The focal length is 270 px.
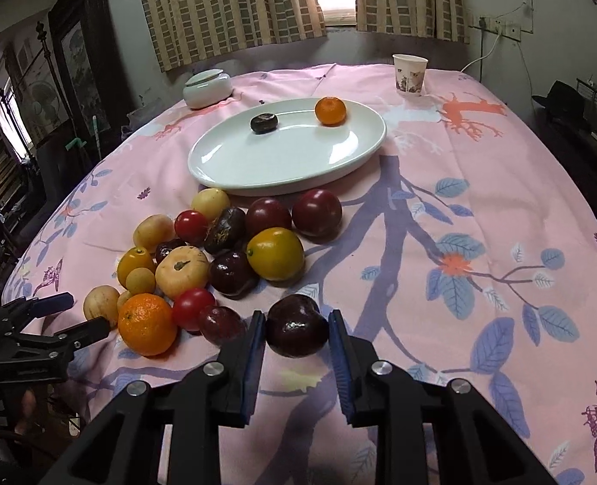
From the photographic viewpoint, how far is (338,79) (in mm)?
564

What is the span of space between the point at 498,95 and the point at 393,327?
1333 millimetres

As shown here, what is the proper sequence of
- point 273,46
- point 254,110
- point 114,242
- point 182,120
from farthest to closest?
point 273,46 > point 182,120 > point 254,110 > point 114,242

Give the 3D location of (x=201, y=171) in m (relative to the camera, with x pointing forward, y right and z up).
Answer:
(0.302, -0.118, 0.087)

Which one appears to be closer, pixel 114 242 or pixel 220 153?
pixel 114 242

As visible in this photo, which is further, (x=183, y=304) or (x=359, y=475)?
(x=183, y=304)

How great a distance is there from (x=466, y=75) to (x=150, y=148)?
0.840m

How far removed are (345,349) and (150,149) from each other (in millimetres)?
548

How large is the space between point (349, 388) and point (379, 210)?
0.188 metres

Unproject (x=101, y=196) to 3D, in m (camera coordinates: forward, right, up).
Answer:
(0.375, -0.354, 0.086)

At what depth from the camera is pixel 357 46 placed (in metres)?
0.944

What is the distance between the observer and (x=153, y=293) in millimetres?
200

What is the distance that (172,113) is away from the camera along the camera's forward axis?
2.056ft

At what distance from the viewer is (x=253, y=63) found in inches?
44.05

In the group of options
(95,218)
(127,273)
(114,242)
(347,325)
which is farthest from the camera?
(95,218)

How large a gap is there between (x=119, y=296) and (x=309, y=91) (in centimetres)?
54.4

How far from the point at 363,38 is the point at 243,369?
4.278 ft

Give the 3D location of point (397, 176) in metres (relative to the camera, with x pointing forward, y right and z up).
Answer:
(0.265, 0.106, 0.071)

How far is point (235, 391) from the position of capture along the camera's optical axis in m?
0.067

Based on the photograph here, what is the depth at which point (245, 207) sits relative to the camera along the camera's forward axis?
0.869ft

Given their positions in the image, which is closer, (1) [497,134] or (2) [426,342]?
(2) [426,342]

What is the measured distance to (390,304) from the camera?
169 millimetres

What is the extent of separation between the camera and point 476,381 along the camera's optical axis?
116mm
